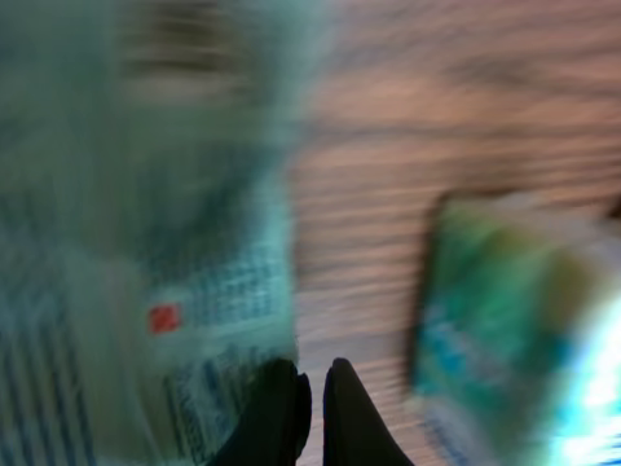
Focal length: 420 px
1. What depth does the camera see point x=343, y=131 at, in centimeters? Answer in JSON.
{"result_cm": 10.0}
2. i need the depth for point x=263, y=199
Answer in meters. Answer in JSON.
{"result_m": 0.101}
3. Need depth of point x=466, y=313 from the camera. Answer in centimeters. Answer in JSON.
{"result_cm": 10.5}
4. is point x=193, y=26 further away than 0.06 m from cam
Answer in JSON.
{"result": true}
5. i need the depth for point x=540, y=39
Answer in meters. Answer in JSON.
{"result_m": 0.104}
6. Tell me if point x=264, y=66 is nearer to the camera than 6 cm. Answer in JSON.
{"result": false}
